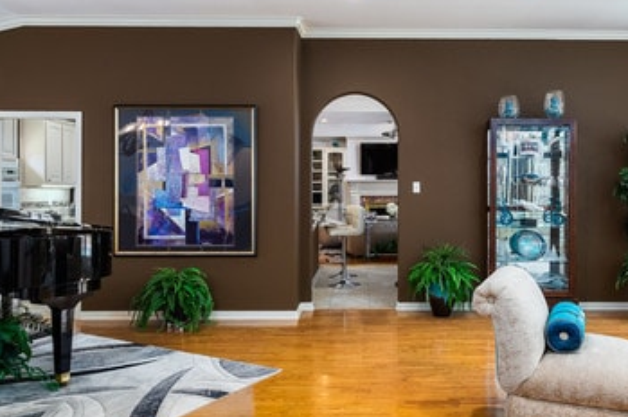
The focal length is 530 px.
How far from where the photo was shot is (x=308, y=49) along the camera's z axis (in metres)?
5.42

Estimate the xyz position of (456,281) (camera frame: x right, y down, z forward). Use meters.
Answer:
(1.37, 0.69, 4.96)

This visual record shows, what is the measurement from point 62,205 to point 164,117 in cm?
279

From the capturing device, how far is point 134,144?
5218mm

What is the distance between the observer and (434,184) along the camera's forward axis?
5339 mm

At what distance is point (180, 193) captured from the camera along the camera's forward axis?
5175 millimetres

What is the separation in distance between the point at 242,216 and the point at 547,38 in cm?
355

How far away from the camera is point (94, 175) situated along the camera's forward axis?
17.3ft

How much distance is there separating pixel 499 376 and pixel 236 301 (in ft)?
10.0

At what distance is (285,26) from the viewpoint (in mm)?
4992

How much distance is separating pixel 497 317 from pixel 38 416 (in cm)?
247

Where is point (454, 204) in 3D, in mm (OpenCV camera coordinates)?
(1457, -51, 5319)

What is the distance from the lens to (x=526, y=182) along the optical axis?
16.8ft

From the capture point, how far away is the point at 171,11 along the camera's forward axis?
16.2 feet

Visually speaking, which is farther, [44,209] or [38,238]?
[44,209]

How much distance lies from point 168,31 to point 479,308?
3999 mm

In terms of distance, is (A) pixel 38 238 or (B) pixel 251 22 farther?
(B) pixel 251 22

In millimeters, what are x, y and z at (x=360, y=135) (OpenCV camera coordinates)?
(1035, -1558, 11165)

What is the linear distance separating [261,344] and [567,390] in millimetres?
2525

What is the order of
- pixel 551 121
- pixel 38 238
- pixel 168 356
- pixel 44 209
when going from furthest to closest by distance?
pixel 44 209
pixel 551 121
pixel 168 356
pixel 38 238

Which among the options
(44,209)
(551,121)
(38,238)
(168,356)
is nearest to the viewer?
(38,238)

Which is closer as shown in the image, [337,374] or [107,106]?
[337,374]

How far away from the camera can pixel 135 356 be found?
4.07m
